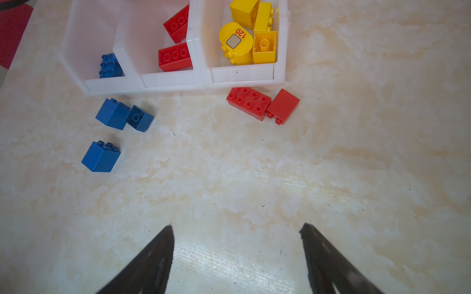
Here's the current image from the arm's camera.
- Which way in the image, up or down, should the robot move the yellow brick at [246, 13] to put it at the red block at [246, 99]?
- Down
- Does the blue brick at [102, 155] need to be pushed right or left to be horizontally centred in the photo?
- Right
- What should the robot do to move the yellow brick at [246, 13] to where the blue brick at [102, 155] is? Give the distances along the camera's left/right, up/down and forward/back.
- Left by 24.1 cm, then down by 21.3 cm, then forward by 1.2 cm
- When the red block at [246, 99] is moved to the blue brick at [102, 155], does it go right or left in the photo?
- Left
